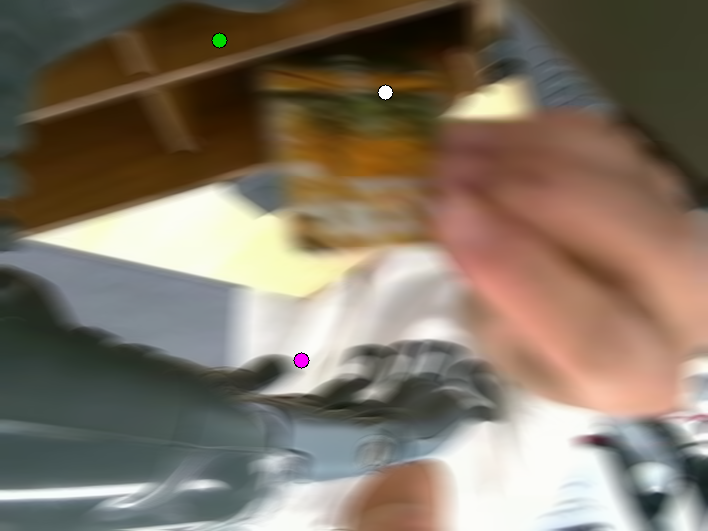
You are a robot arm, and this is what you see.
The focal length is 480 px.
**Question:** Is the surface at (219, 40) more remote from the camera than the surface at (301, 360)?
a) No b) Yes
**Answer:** a

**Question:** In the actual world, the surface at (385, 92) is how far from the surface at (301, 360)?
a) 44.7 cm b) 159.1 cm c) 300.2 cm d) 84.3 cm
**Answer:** a

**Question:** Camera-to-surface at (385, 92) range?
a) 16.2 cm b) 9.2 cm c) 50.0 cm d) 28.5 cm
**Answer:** a

